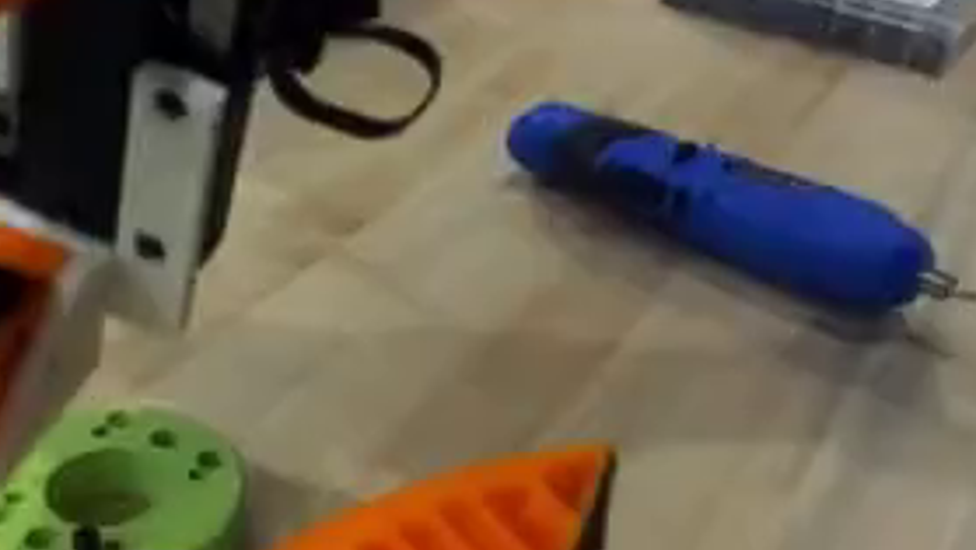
how long is the screwdriver located at [809, 236] actually, not in the image 0.223 m
Looking at the picture, what's the actual width of the screwdriver located at [809, 236]? 0.044 m
how far away is the screwdriver located at [809, 236] from the camera in this shot 0.532 m
camera to the green disc located at [124, 492] distance pls 0.422 m
